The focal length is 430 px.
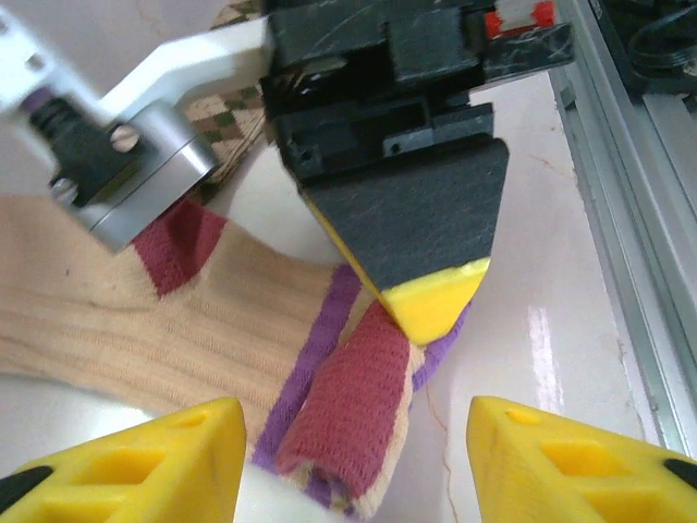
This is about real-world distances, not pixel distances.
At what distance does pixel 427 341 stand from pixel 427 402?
0.090 ft

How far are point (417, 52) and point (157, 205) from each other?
7.5 cm

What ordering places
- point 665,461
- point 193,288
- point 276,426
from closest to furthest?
point 665,461, point 276,426, point 193,288

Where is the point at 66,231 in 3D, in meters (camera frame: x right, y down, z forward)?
(-0.133, -0.014, 0.200)

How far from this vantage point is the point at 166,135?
0.355 feet

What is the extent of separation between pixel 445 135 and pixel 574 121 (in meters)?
0.165

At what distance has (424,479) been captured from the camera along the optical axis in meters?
0.145

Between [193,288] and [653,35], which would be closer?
[193,288]

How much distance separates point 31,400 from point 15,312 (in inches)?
1.65

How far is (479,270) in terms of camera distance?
12.9cm

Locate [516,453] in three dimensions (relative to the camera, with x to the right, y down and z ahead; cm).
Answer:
(2.6, 3.0, 6.7)

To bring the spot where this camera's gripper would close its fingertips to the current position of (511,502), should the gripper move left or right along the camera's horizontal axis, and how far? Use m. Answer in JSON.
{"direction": "right", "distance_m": 0.025}

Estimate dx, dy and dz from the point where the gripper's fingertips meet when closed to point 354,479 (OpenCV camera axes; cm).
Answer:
(0.0, 2.2, 1.7)

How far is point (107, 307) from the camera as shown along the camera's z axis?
0.177 m

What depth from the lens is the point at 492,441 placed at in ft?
0.257

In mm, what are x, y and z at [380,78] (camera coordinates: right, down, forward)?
(7, -42, 98)

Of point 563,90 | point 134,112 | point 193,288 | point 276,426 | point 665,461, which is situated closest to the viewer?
point 665,461

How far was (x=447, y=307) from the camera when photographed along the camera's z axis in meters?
0.137

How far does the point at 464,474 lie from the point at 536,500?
0.311 ft

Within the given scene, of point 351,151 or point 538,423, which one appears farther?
point 351,151

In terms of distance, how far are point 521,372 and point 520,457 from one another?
4.22 inches

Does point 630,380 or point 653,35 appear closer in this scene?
point 630,380

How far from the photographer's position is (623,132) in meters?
0.235

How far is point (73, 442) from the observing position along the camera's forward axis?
15.5cm

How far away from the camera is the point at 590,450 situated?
0.070 meters

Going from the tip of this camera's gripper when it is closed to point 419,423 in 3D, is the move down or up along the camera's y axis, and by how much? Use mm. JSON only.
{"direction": "down", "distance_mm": 24}

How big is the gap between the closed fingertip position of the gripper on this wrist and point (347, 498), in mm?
37
